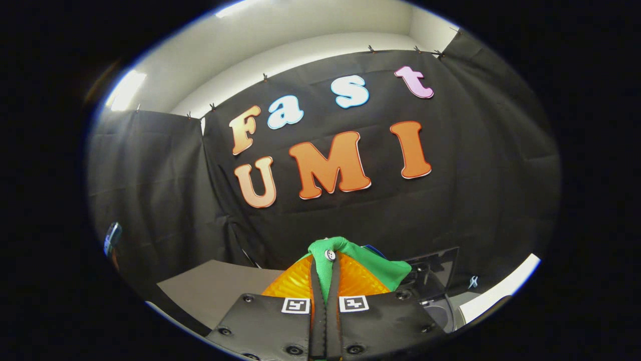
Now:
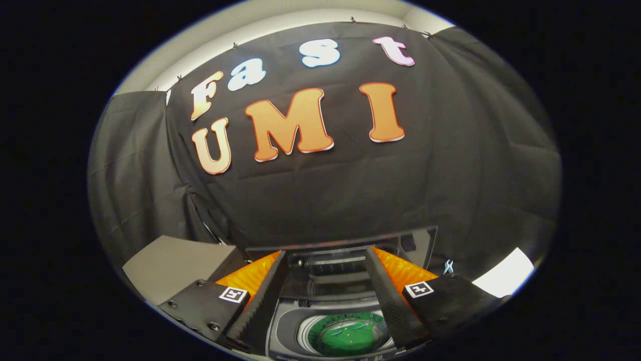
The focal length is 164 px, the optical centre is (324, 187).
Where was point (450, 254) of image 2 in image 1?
[475, 271]
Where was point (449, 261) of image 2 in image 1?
[474, 277]
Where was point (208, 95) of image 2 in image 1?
[248, 130]
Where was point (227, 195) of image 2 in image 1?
[271, 226]
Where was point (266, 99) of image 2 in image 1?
[308, 141]
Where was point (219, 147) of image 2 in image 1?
[263, 184]
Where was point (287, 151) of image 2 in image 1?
[330, 191]
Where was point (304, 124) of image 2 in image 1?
[344, 166]
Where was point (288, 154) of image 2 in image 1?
[330, 193]
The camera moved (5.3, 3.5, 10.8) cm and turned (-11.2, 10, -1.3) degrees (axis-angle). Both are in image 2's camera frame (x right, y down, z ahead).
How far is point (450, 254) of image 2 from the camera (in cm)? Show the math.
Same point in image 1: (475, 271)
Lens distortion: too large to triangulate
Depth by eye ≈ 79.5 cm
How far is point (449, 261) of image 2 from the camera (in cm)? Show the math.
Same point in image 1: (474, 277)
Lens distortion: too large to triangulate
Depth by eye ≈ 83.0 cm
